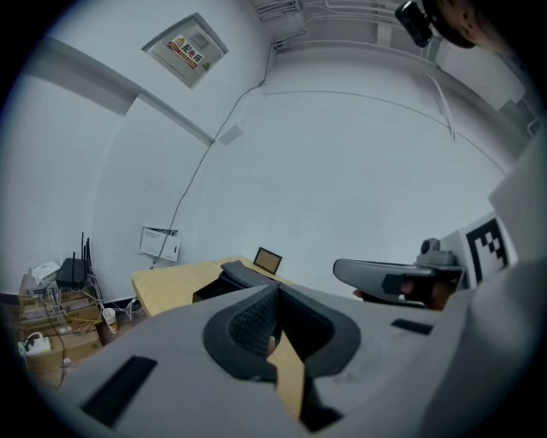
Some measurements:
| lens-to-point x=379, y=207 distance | 55.9 centimeters |
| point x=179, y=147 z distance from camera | 71.3 centimeters |
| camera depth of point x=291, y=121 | 80.1 centimeters |
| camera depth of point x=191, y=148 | 79.9 centimeters |
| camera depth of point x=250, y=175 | 84.8 centimeters |
